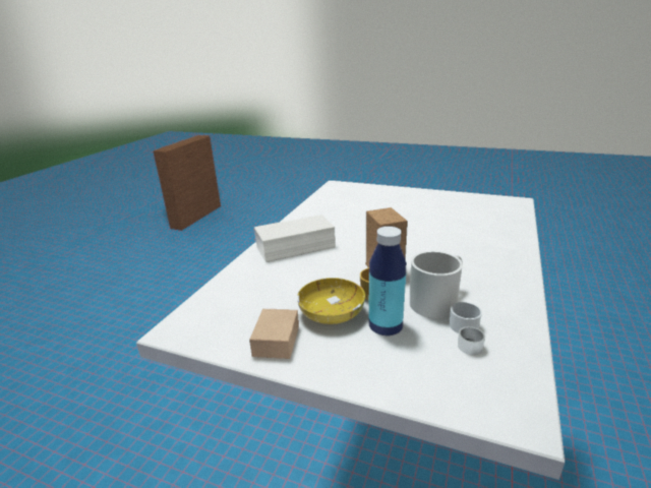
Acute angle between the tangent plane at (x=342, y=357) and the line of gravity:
90 degrees
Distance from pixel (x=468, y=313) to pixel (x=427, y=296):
6.5 centimetres
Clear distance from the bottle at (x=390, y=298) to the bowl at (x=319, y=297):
0.9 centimetres
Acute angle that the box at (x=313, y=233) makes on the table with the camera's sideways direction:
22 degrees
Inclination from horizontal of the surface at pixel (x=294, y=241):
90 degrees
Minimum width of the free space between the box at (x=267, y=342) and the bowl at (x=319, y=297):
0.6 centimetres
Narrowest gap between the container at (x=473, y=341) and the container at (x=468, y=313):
0.7 centimetres
